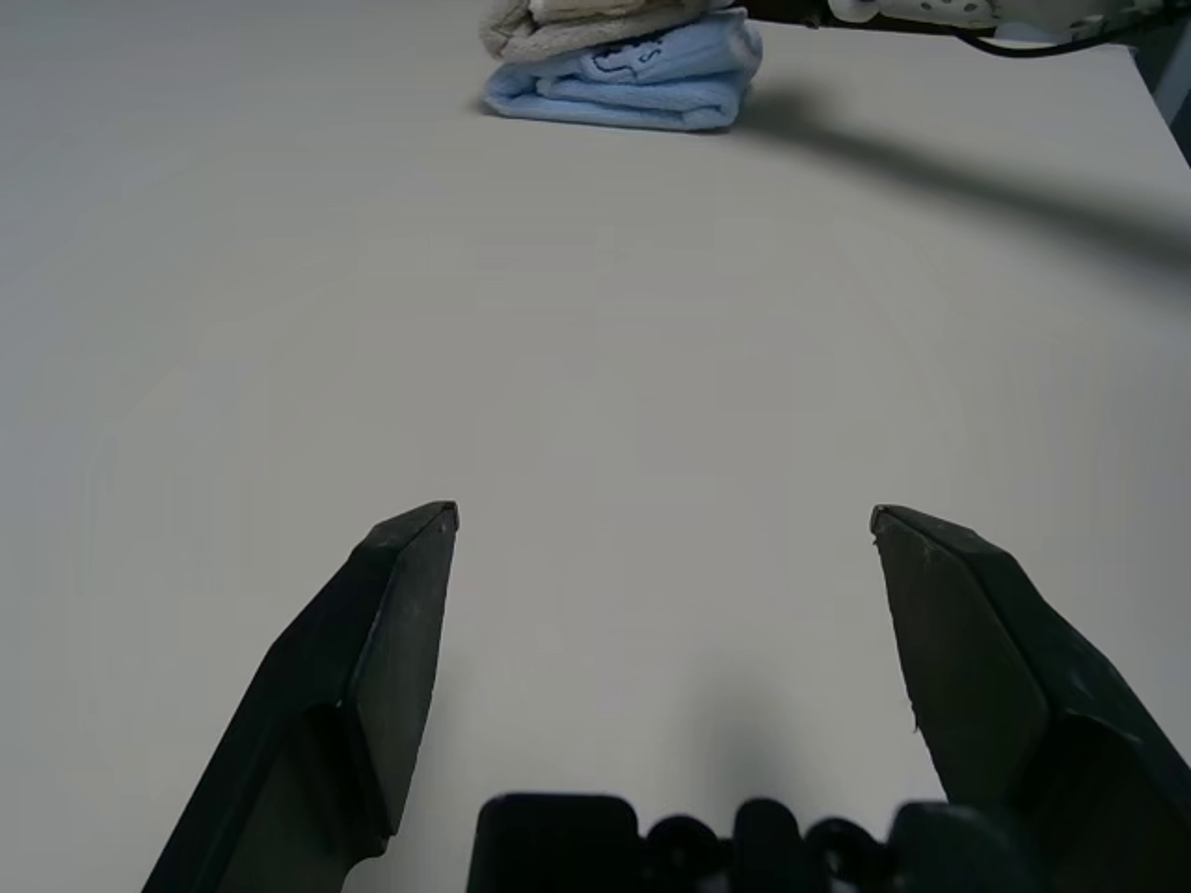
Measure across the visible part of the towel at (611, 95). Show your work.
Real span: about 16.4 cm
Edges: (526, 117), (761, 59)
Span in the image = sqrt((761 - 526)^2 + (117 - 59)^2) = 242 px
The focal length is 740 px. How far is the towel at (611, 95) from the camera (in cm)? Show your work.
Distance = focal length * real span / span in the image = 740 * 16.4 / 242 = 50.1 cm
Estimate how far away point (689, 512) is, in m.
0.231
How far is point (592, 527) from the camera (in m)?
0.226
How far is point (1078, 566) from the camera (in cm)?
21.6
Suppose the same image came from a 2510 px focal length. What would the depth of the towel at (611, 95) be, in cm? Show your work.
Distance = focal length * real span / span in the image = 2510 * 16.4 / 242 = 170.1 cm
